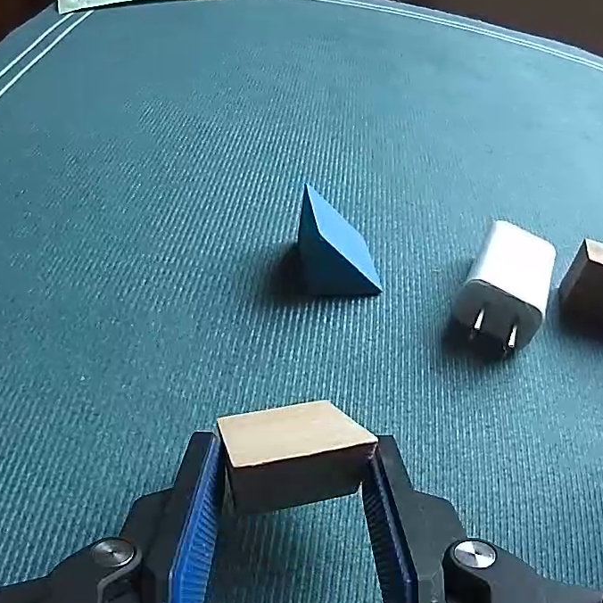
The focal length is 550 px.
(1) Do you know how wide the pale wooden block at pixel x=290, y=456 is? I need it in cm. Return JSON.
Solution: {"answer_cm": 3.2}
